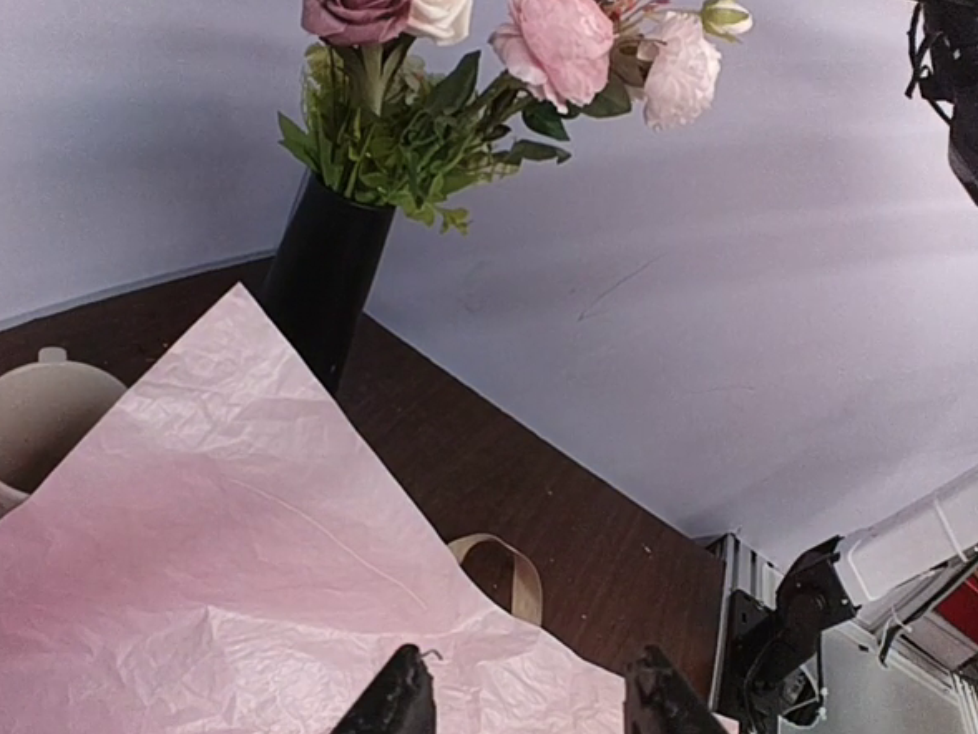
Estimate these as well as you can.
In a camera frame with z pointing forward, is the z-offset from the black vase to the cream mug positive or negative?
Negative.
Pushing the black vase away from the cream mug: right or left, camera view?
Right.
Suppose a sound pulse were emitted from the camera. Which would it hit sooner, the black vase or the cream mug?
The cream mug.
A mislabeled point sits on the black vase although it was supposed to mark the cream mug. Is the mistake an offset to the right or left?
Right.
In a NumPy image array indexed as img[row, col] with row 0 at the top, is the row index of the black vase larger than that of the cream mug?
No.
